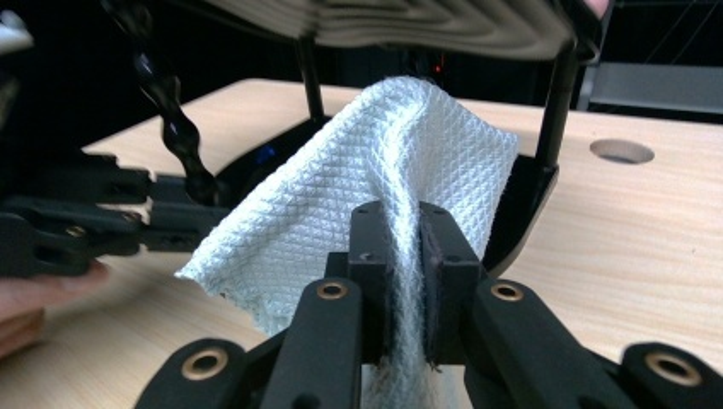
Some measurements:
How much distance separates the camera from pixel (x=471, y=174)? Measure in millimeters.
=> About 118 millimeters
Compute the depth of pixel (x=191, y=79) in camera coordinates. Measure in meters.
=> About 1.17 meters
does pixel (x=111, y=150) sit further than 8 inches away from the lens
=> Yes
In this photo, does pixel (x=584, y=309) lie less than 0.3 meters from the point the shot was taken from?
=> Yes
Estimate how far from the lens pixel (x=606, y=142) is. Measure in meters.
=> About 0.35 meters
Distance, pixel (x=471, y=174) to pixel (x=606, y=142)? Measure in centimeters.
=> About 31 centimeters
